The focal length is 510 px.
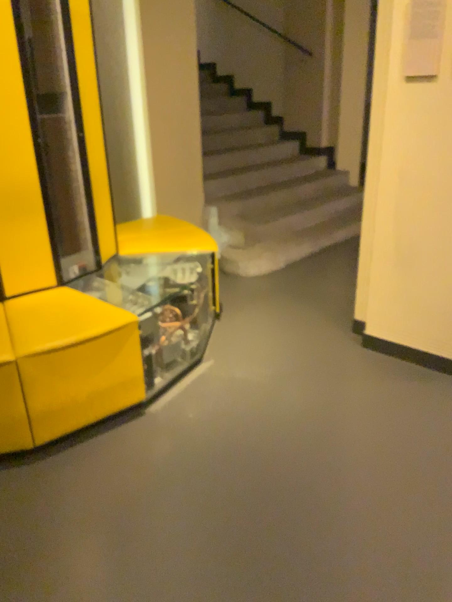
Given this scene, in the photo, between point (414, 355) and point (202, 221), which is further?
point (202, 221)

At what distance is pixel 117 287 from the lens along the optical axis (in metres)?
2.62

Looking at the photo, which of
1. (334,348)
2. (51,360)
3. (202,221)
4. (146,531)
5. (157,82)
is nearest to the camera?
(146,531)

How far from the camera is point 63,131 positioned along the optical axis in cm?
240

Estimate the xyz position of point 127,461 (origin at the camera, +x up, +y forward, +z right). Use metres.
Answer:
(-0.68, 2.06, -0.40)

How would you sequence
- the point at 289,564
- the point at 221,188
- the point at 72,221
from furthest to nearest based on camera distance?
1. the point at 221,188
2. the point at 72,221
3. the point at 289,564

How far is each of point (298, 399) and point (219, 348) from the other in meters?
0.66

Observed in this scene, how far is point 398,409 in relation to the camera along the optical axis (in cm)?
232

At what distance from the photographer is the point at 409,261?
2535 millimetres

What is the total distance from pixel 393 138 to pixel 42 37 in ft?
5.41

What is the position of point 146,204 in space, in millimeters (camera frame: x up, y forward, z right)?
(709, 4004, -623)

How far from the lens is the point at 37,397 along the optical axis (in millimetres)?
1992

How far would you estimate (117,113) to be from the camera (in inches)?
148

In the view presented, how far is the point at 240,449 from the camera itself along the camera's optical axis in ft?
6.93

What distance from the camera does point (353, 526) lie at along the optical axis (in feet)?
5.63

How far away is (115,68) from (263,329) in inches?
85.3

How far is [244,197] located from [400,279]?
8.05 feet

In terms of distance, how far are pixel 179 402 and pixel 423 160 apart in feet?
5.26

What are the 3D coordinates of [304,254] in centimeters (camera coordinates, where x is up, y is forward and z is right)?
(35, 434, 67)

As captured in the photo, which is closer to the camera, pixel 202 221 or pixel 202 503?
pixel 202 503

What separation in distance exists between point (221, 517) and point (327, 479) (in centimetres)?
44

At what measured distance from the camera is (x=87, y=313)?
2195mm

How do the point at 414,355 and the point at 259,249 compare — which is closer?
the point at 414,355
